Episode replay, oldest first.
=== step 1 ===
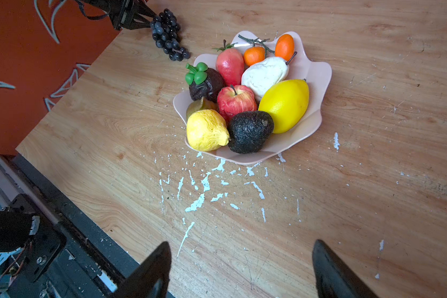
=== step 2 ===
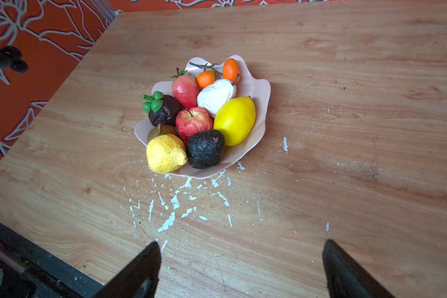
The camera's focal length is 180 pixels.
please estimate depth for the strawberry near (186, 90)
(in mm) In this image, the depth of the strawberry near (186, 90) is roughly 341 mm.
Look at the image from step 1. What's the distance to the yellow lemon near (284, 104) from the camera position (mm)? The z-distance from the camera to the yellow lemon near (284, 104) is 254 mm.
